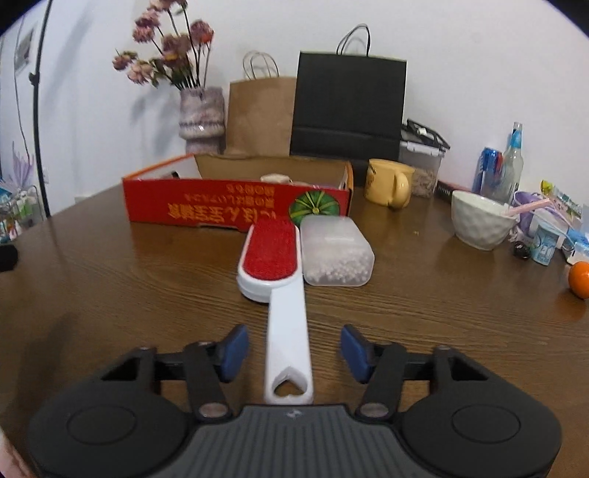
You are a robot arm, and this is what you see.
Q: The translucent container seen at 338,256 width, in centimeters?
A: Something like 6.5 centimeters.
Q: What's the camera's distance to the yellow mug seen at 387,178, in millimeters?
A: It's roughly 472 millimeters from the lens.
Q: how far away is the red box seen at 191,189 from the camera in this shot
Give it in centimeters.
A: The camera is 32.3 centimeters from the red box seen at 191,189.
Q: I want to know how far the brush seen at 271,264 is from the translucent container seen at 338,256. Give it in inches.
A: They're about 2.3 inches apart.
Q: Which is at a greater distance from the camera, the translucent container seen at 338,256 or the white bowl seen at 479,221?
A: The white bowl, by depth.
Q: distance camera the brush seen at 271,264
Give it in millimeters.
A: That's 232 millimeters.
